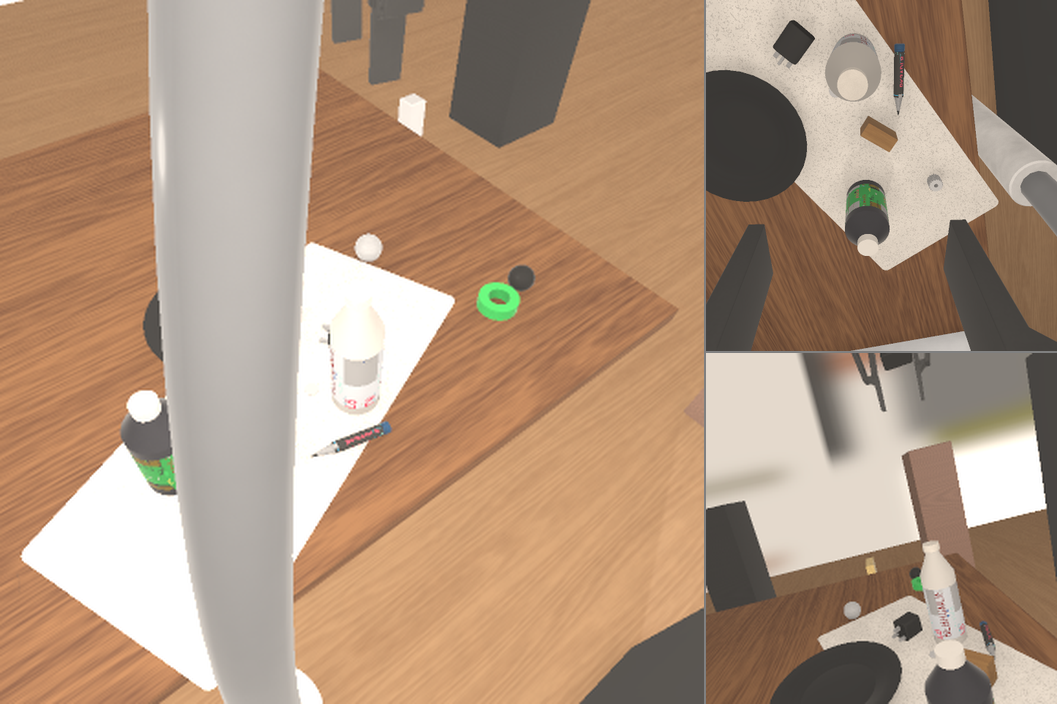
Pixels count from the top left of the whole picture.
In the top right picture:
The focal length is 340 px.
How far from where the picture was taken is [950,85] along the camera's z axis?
1.732 ft

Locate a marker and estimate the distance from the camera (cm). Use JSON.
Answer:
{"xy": [898, 74], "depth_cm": 50.0}

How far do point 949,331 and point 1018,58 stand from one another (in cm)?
91.0

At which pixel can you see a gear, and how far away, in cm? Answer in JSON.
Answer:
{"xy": [935, 182], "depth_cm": 58.1}

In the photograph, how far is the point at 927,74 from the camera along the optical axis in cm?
51.8

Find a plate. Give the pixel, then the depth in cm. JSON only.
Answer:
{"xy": [735, 135], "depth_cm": 53.7}

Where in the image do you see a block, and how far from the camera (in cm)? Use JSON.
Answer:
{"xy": [879, 133], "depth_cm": 51.7}

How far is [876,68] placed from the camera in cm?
36.9

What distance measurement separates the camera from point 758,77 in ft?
1.587

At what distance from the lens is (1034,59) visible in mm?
1080

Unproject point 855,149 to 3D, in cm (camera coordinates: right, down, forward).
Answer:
(-4.4, -4.4, 56.6)

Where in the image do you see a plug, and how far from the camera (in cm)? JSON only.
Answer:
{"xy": [792, 43], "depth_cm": 44.8}

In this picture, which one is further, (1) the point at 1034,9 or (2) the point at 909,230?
(1) the point at 1034,9

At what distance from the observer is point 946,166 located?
59.1cm

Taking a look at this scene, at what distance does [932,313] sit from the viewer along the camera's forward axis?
75.8 cm

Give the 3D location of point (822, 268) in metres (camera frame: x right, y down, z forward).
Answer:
(-0.119, 0.187, 0.681)

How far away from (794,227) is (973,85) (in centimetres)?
112.7

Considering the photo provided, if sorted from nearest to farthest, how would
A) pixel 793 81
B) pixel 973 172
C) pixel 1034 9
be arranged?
pixel 793 81 < pixel 973 172 < pixel 1034 9

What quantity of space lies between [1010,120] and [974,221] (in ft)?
2.892

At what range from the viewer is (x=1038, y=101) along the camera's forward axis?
1.119 metres

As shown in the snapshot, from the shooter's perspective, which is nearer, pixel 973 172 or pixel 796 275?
pixel 973 172

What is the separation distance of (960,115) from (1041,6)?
2.096ft

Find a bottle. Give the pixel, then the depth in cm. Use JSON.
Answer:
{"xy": [853, 61], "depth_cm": 34.8}
